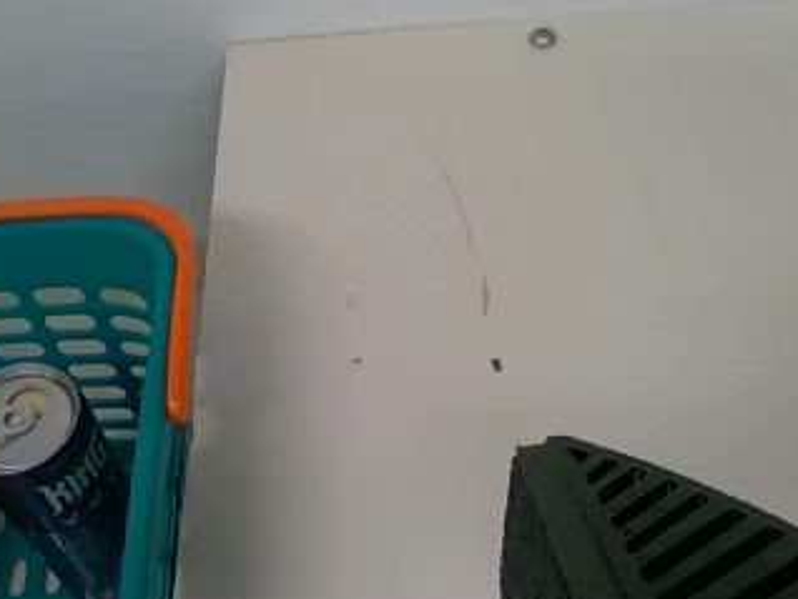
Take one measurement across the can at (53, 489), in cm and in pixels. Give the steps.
Real size ~ 5.0 cm
Opposite edges: (16, 520), (106, 447)
Size in the image = sqrt((106 - 16)**2 + (520 - 447)**2) = 116 px
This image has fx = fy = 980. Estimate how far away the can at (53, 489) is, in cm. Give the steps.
Distance = focal length * real size / size in the image = 980 * 5.0 / 116 = 42.2 cm
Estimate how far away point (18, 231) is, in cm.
43.9
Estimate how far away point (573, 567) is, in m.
0.096
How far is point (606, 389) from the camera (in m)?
0.394
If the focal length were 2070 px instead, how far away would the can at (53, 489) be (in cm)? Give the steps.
Distance = focal length * real size / size in the image = 2070 * 5.0 / 116 = 89.2 cm
